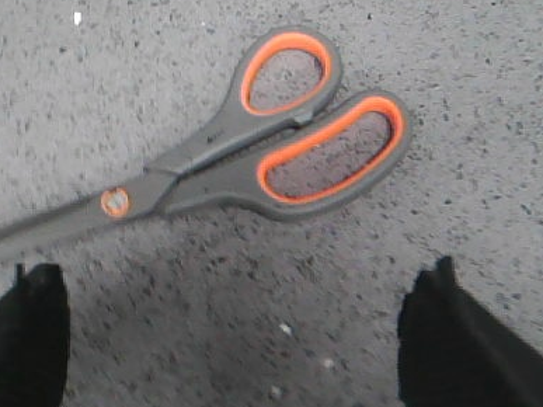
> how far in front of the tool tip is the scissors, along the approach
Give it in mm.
144 mm
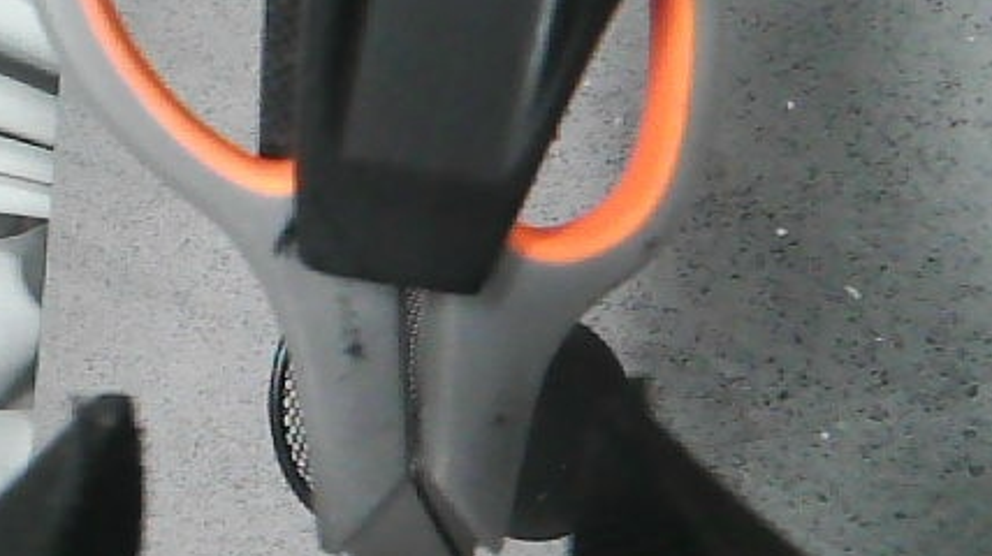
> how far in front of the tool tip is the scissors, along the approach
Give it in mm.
8 mm
